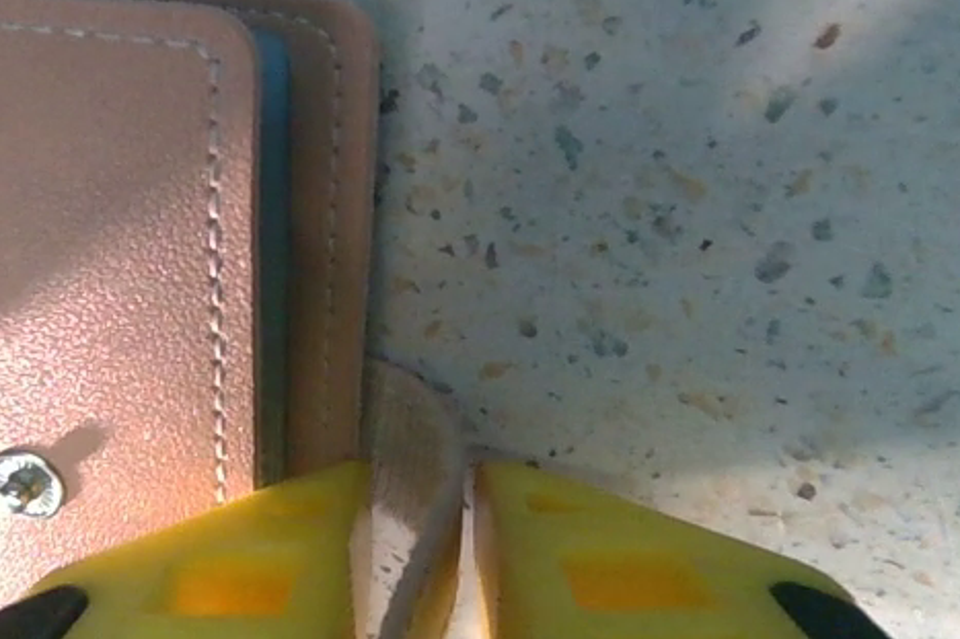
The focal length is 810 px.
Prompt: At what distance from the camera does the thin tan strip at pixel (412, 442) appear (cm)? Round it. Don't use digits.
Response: nine centimetres

